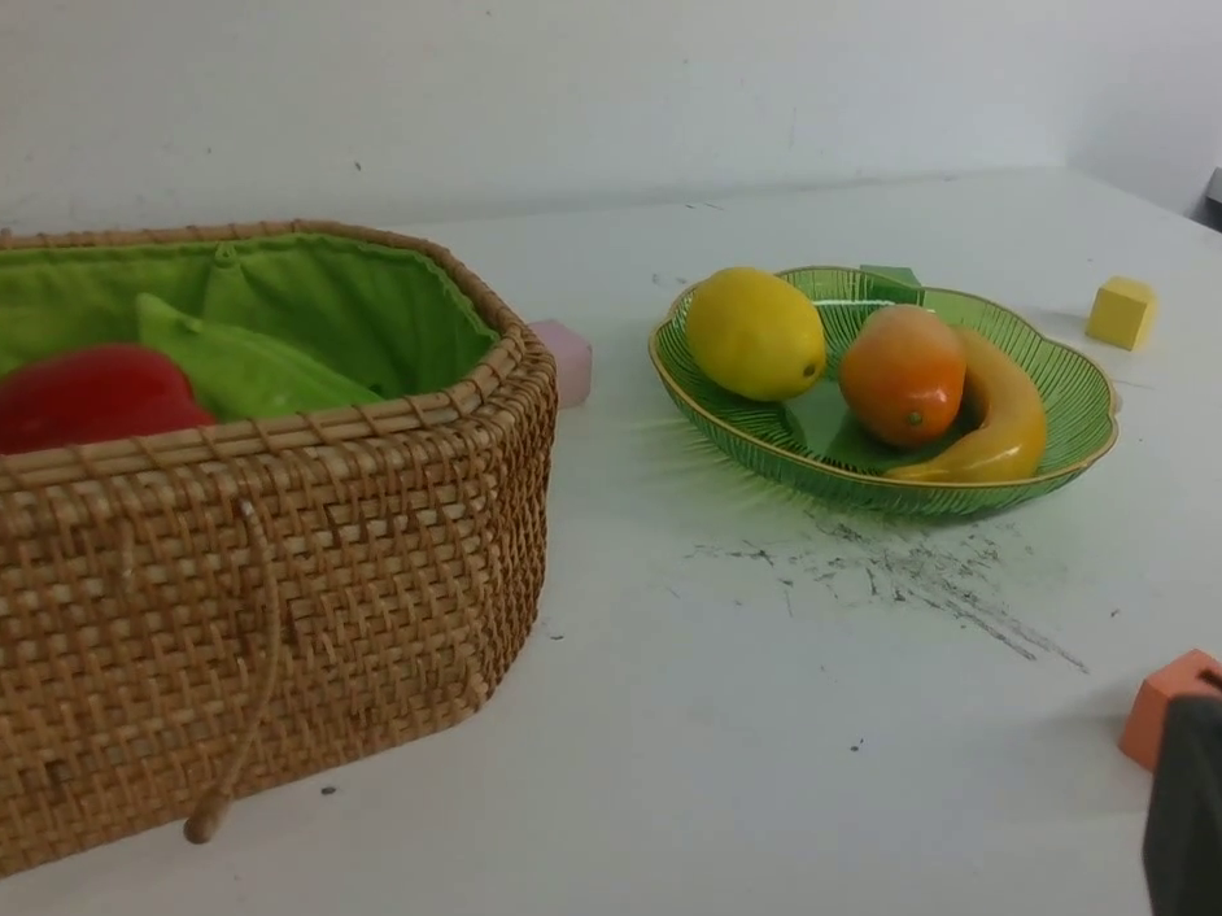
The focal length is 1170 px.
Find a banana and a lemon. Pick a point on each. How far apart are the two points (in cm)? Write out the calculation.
Banana: at (998, 449), depth ≈ 56.1 cm
Lemon: at (755, 339), depth ≈ 59.6 cm
Offset in the image plane ≈ 13.0 cm
Depth offset = 59.6 − 56.1 = 3.5 cm
Total distance = √(offset in the image plane² + depth offset²) = √(13.0² + 3.5²) = 13.5 cm
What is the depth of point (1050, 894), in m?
0.374
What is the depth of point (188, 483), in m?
0.302
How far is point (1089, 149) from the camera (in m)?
1.185
